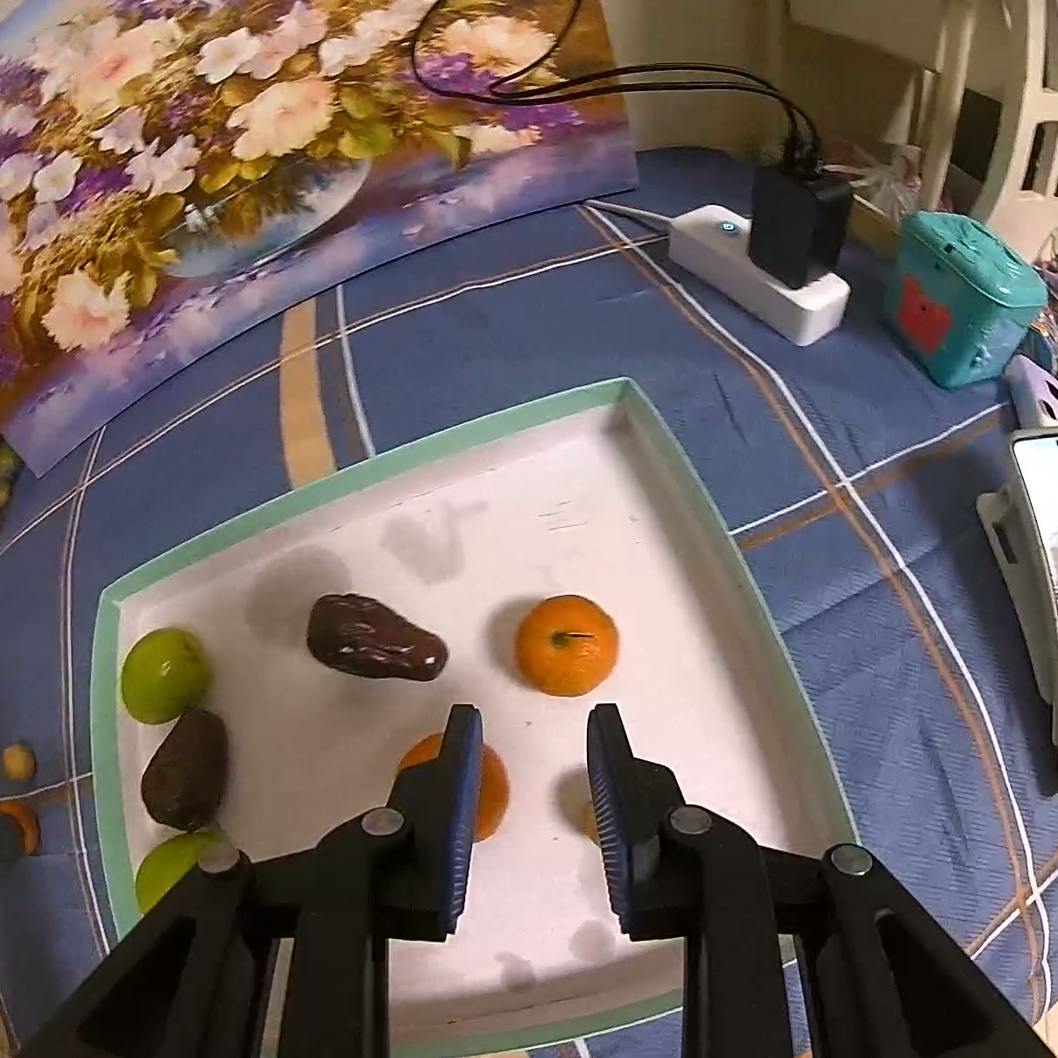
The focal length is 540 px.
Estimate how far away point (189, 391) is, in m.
0.319
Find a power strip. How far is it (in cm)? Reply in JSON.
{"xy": [708, 239], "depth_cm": 26.2}
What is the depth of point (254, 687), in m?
0.216
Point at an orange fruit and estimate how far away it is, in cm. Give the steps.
Position in the image: (567, 638)
Endpoints: (529, 683), (602, 610)
Apparent span = √((602 − 529)² + (683 − 610)²) = 103 px
True span ≈ 3.5 cm
Distance from the camera = focal length × true span ÷ apparent span = 540 × 3.5 ÷ 103 = 18.3 cm
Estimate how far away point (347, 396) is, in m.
0.273
